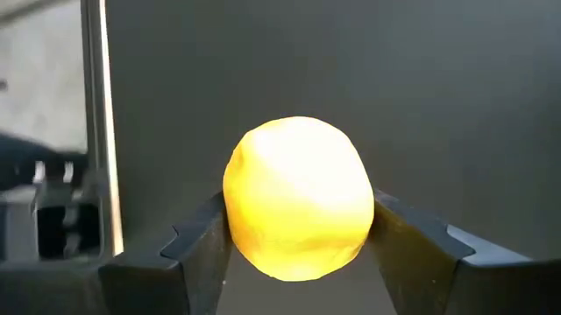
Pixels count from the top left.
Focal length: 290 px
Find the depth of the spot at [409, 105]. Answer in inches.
around 6.4 inches
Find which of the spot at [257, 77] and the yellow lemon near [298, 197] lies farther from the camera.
the spot at [257, 77]
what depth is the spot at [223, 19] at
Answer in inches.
around 7.8 inches
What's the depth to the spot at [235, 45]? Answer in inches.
around 7.7 inches
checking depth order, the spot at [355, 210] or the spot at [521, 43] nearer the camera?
the spot at [355, 210]
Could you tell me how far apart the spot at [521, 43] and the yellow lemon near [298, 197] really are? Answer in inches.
around 6.1 inches
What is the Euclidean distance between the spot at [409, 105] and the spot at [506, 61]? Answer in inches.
around 2.0 inches
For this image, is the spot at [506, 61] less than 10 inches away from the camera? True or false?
true
